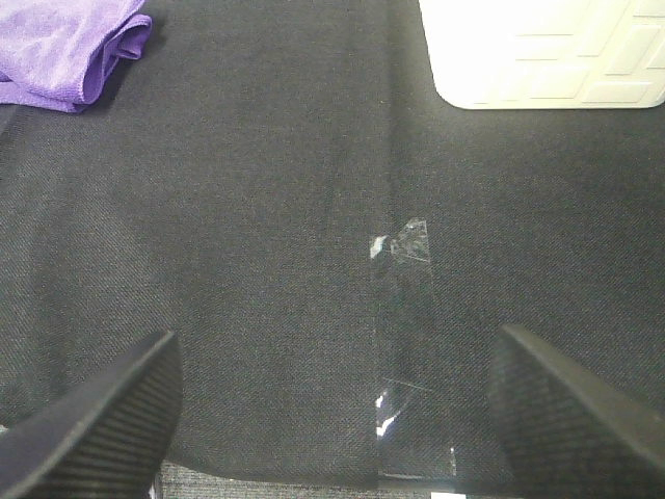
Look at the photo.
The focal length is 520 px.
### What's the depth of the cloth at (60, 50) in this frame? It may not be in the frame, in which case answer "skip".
It's about 474 millimeters away.

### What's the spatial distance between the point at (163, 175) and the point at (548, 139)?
Estimated: 324 millimeters.

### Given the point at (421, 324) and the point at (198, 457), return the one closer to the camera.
I'd say the point at (198, 457).

